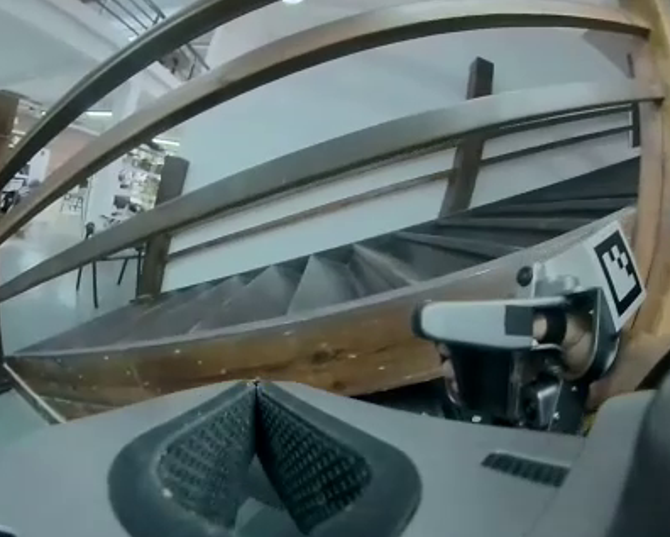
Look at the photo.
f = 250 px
- Give the depth of pixel (315, 376) relative to the camera.
- 55 cm
- Depth-wise, which is further back, pixel (274, 334) or pixel (200, 146)?
- pixel (200, 146)
- Tell me the distance from the camera to pixel (48, 326).
- 100 cm
- Estimate how far from the lens pixel (183, 141) is.
- 181 cm
- How far away from the viewer does pixel (274, 251) sit?
- 190 cm
- Estimate the distance between the camera and pixel (236, 231).
- 189 cm
